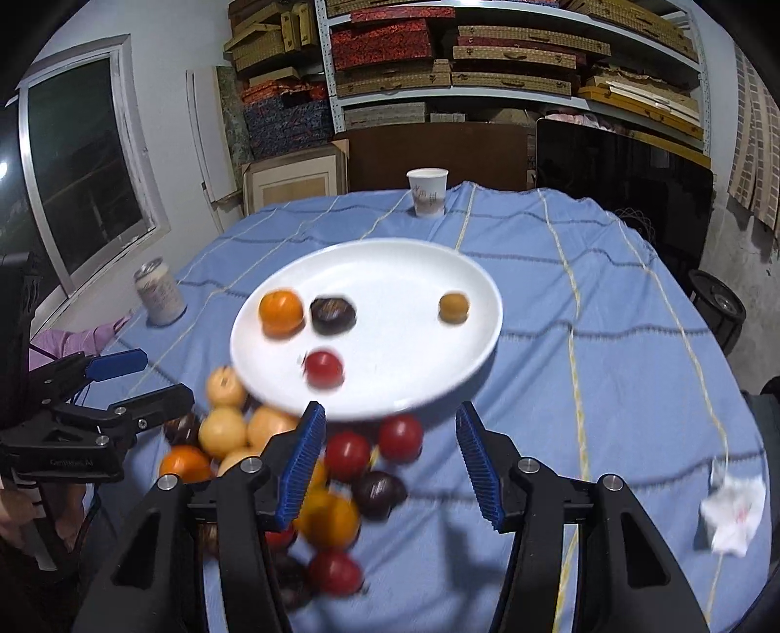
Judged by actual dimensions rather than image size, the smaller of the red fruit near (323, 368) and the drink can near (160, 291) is the red fruit.
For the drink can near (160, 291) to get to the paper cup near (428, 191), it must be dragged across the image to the right.
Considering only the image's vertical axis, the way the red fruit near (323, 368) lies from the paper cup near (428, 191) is down.
